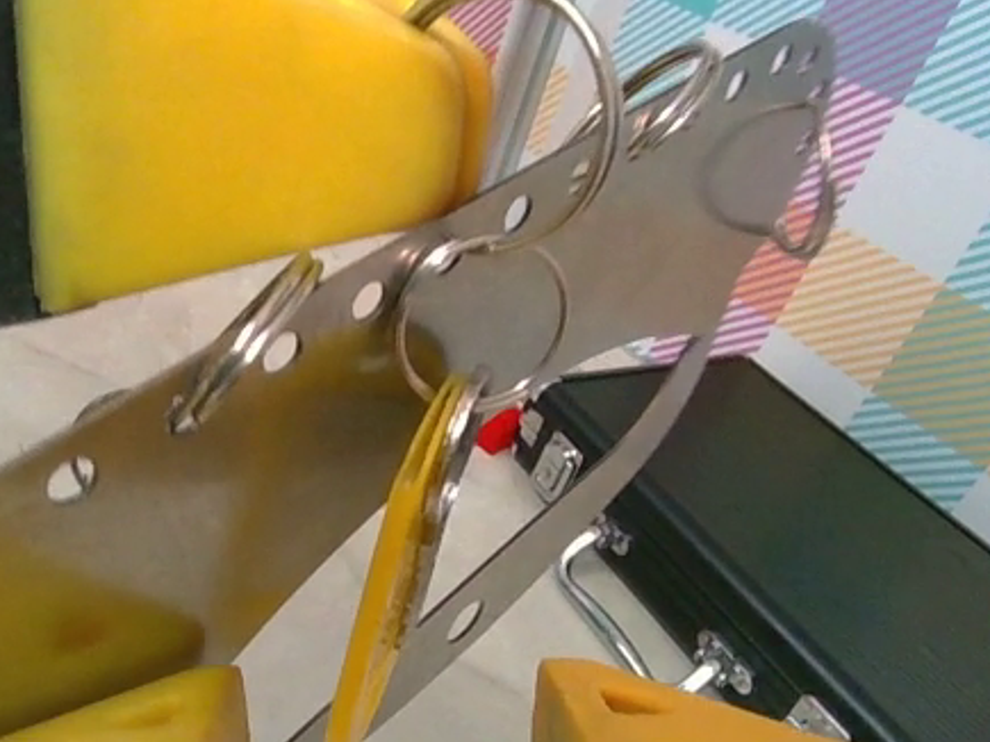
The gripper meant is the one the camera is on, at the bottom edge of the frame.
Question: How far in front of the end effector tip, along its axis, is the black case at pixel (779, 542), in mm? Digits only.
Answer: 318

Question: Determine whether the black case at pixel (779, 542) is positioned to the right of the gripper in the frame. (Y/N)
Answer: Y

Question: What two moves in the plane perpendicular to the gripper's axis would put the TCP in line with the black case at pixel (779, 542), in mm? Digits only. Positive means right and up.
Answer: 211, -215

